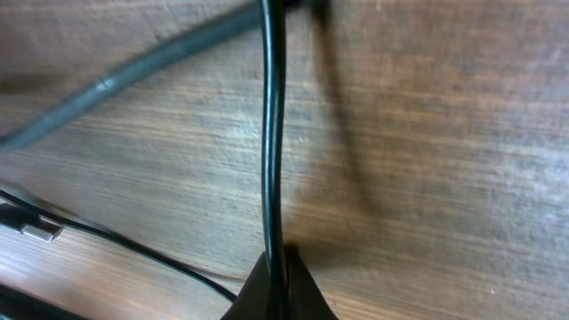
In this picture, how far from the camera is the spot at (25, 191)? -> Estimated at 0.135 m.
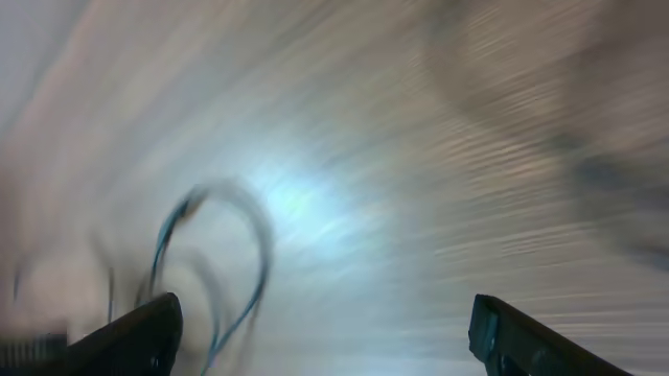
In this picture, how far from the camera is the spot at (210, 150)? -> Estimated at 0.315 m.
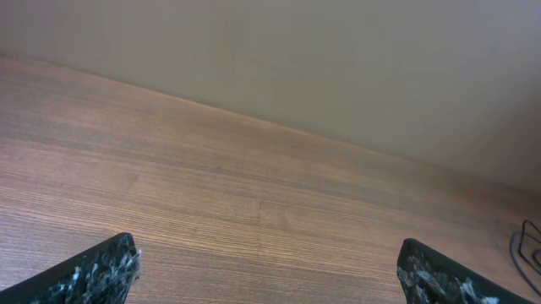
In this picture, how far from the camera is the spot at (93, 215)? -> Estimated at 0.279 m.
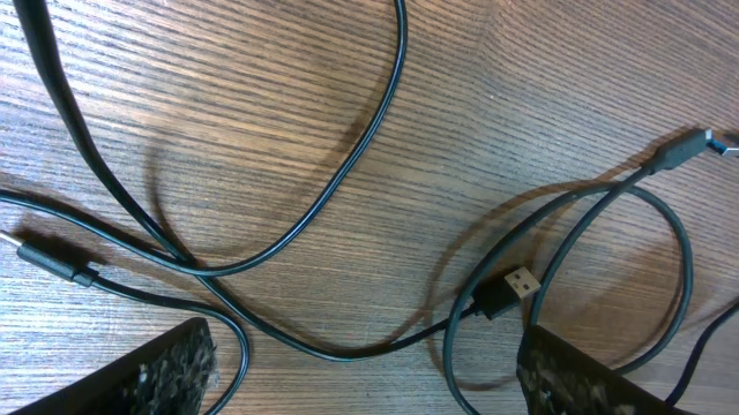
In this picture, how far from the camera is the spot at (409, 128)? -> Estimated at 0.140 m.
